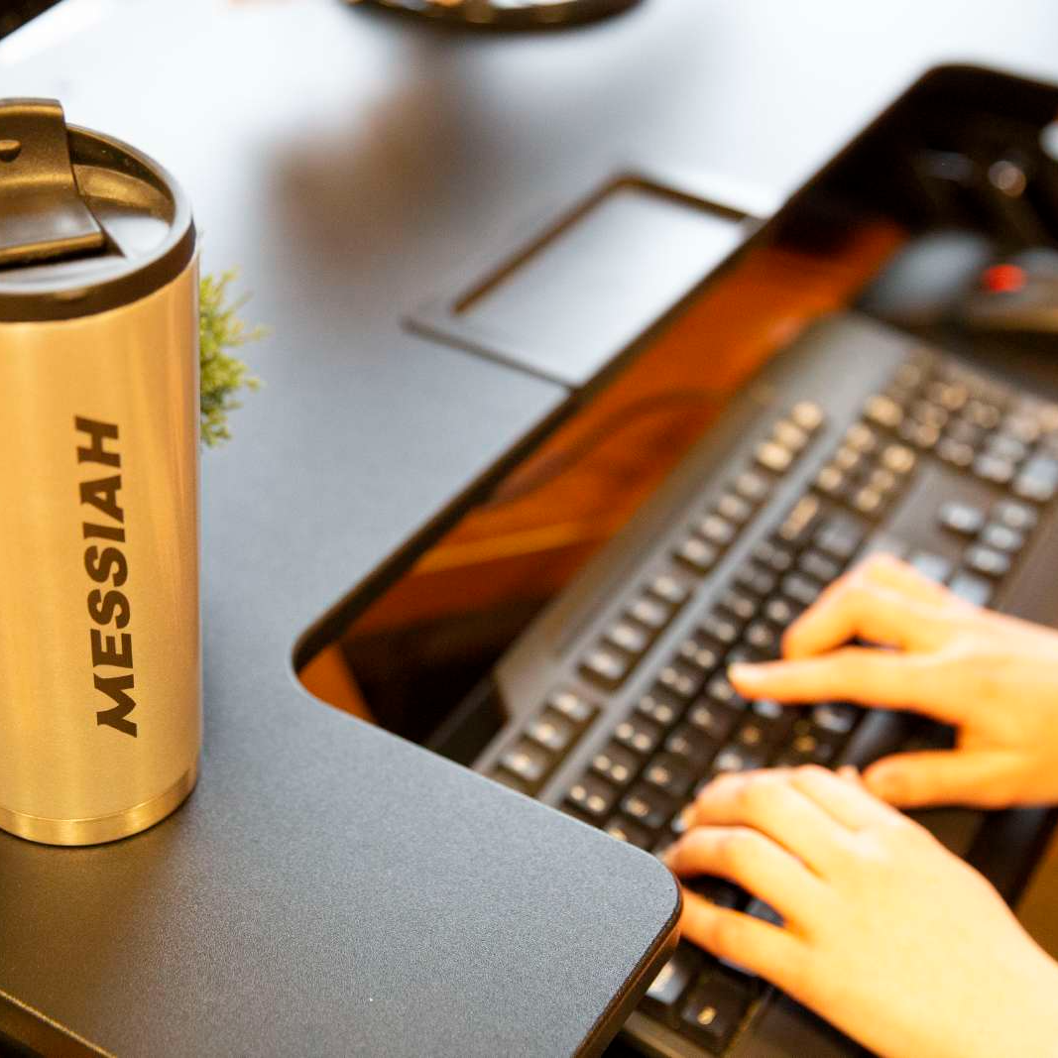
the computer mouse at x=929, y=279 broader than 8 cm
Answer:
no
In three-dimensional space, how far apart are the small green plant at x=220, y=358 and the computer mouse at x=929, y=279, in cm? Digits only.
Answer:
65.8
